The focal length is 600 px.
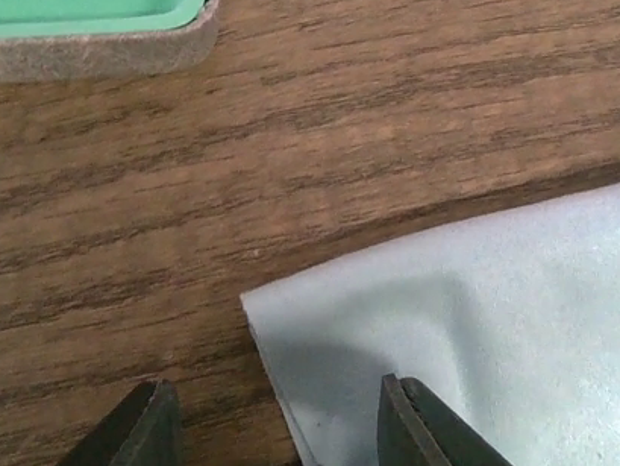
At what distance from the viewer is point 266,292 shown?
101mm

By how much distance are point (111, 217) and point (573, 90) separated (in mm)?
92

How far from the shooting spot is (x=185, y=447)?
3.91 inches

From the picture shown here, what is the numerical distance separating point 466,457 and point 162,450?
0.147 ft

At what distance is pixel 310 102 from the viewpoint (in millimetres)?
111

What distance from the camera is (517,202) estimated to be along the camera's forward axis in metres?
0.113

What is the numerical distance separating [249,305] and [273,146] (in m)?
0.030

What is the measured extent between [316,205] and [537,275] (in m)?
0.039

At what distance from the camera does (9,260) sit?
0.328 ft

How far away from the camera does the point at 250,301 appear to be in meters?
0.100

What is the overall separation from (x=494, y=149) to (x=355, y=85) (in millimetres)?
29

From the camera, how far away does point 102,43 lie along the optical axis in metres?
0.090

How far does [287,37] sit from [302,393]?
0.065 meters

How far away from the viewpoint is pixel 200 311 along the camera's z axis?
103 mm

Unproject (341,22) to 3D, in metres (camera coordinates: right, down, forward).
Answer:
(0.006, -0.041, 0.114)

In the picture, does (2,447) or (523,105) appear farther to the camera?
(523,105)

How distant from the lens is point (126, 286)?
0.334ft

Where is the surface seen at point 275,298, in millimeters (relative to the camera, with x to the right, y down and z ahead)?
(-6, 11, 99)

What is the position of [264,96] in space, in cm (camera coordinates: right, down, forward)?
(-0.9, -2.6, 11.0)
